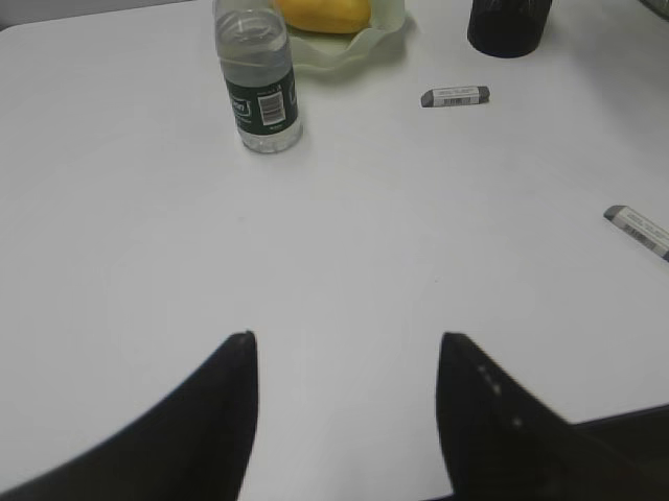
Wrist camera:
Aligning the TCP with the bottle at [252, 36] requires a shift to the left.
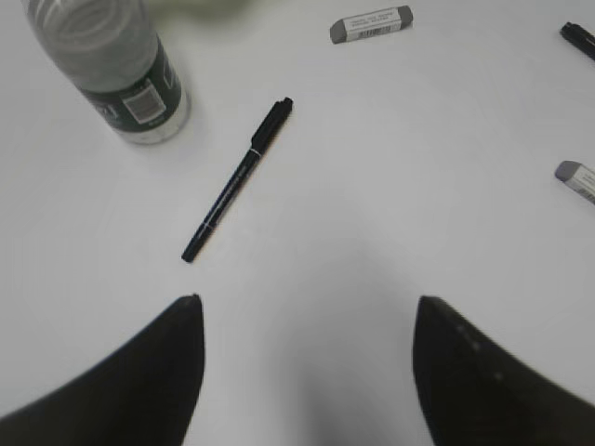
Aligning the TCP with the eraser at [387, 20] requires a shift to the right.
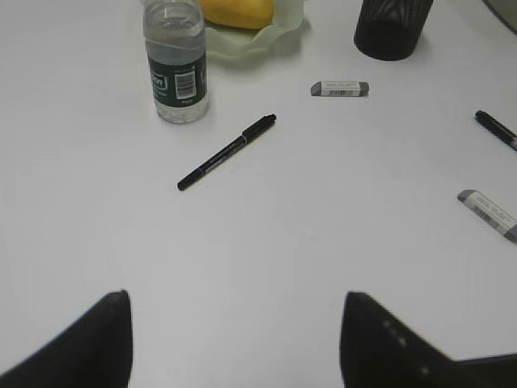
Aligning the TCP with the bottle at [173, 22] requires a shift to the left.
